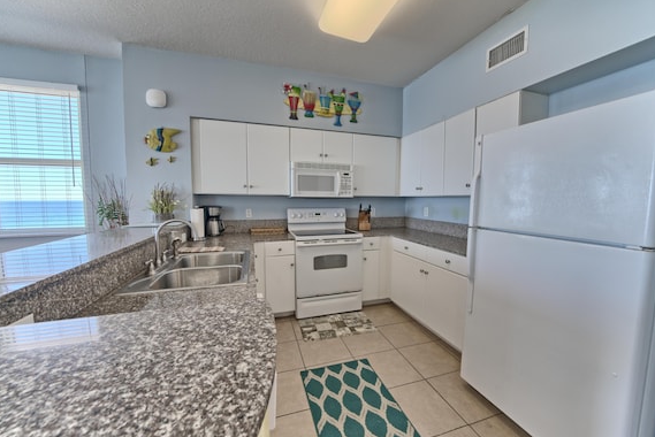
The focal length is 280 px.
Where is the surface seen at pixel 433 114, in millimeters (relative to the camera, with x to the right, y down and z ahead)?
(1119, -1090, 2862)

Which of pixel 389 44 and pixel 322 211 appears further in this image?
pixel 322 211

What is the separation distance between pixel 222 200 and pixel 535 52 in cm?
302

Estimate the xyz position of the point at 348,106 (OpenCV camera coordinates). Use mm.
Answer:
(250, -1292, 3194)

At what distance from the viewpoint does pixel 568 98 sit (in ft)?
6.26

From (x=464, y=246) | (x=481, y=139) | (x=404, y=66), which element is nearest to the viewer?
(x=481, y=139)

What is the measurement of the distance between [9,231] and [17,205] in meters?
0.27

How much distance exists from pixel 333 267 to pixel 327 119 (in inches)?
65.4

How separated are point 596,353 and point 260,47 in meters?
3.10

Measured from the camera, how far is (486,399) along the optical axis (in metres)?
1.70

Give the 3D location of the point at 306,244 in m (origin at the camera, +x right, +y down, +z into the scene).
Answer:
(-0.20, 0.26, 2.78)

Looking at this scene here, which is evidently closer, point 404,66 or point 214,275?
point 214,275

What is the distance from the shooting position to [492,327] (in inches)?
59.8

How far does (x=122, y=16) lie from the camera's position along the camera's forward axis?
2.19 meters

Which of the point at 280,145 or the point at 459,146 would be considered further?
the point at 280,145

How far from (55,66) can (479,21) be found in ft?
12.7

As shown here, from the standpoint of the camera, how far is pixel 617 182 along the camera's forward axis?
3.36 feet

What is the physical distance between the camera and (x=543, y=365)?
1.26 m

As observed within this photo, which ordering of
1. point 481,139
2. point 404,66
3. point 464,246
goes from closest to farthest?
point 481,139, point 464,246, point 404,66

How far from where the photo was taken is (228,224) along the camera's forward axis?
10.2ft

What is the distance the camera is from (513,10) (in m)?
1.92

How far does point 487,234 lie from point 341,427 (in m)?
1.38

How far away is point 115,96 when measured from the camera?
2.96m
